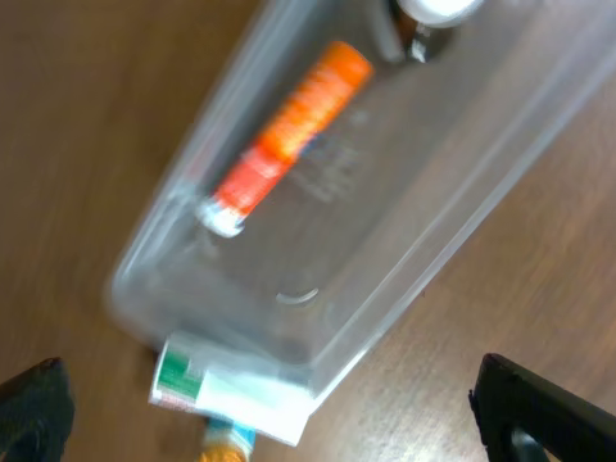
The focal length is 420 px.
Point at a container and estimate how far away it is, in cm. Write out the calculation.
Location: (291, 293)
Endpoints: (247, 33), (471, 231)
Span in the image = sqrt((471 - 247)^2 + (231 - 33)^2) = 299 px
Real span ≈ 20.7 cm
Distance from the camera = focal length * real span / span in the image = 420 * 20.7 / 299 = 29.1 cm
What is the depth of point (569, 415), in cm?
6.6
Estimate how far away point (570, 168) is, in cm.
27.8
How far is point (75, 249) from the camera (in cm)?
33.3
